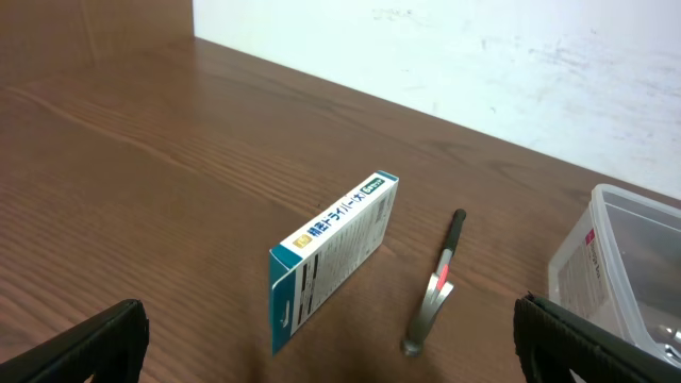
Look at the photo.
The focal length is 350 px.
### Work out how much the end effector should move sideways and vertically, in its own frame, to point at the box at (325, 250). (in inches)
Left 0.4 in, down 2.5 in

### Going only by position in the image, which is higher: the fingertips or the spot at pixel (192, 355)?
The fingertips

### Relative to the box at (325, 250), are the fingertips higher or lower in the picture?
Lower

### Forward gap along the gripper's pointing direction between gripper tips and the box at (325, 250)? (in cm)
11.7 cm

